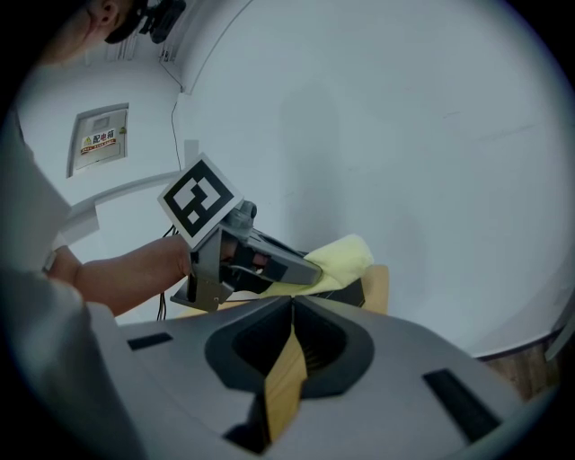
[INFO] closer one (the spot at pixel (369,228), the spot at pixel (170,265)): The spot at pixel (170,265).
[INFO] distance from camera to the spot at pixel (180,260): 12.7 centimetres.
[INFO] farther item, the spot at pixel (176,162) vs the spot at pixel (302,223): The spot at pixel (176,162).
